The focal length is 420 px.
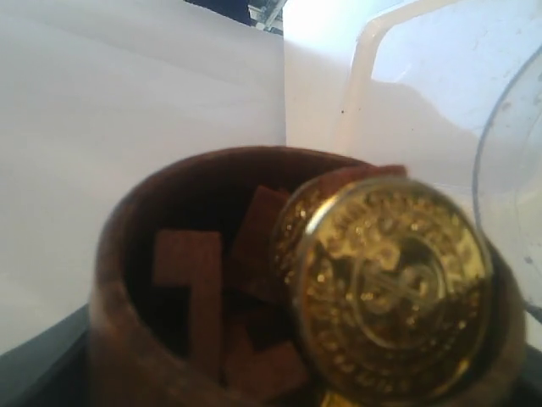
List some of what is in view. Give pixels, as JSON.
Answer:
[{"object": "gold embossed disc", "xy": [394, 289]}, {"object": "wooden cup", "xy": [119, 340]}]

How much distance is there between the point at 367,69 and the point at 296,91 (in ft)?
0.562

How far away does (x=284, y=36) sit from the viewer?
2.208ft

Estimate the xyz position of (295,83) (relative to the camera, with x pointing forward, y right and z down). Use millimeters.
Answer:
(602, 36, -146)

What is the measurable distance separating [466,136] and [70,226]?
37.9cm

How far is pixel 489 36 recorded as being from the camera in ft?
1.007

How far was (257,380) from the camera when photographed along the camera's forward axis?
67 mm

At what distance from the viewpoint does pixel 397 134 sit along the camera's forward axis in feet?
1.253

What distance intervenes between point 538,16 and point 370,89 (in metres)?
0.171

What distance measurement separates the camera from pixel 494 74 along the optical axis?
29.8 centimetres

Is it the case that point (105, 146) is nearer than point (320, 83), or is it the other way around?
point (105, 146)

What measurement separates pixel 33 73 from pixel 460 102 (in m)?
0.446

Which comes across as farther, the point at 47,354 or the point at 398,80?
the point at 398,80

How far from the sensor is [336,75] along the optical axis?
19.68 inches

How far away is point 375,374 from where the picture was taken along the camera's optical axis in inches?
2.66

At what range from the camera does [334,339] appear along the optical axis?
72 millimetres

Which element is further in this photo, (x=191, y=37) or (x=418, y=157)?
(x=191, y=37)

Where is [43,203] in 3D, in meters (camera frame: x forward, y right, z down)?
(0.430, -0.231, 0.019)
